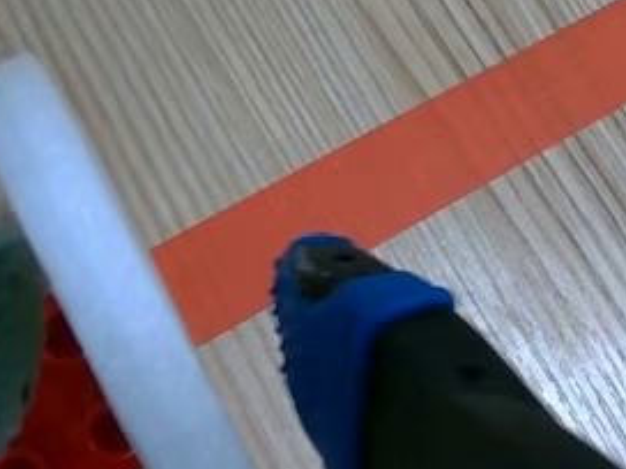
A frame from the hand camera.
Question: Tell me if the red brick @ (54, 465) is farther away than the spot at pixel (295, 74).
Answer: No.

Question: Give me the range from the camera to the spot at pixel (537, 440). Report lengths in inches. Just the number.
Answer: 3

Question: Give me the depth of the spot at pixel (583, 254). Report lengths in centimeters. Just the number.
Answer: 19

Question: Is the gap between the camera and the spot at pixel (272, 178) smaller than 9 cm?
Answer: No.

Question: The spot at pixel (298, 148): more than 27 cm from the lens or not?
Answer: No.

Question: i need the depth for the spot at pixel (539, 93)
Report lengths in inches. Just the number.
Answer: 8

